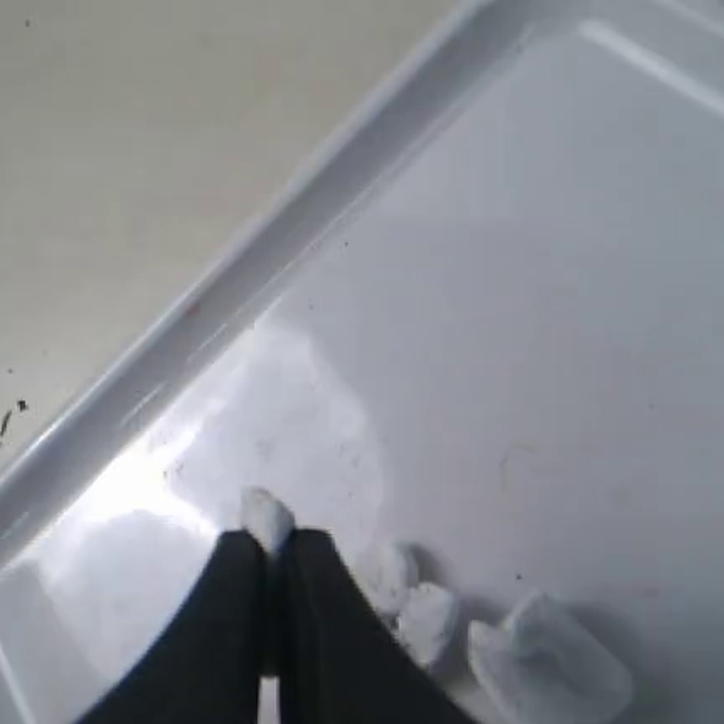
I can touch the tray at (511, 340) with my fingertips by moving 5.3cm right, 1.3cm up and 7.4cm forward.
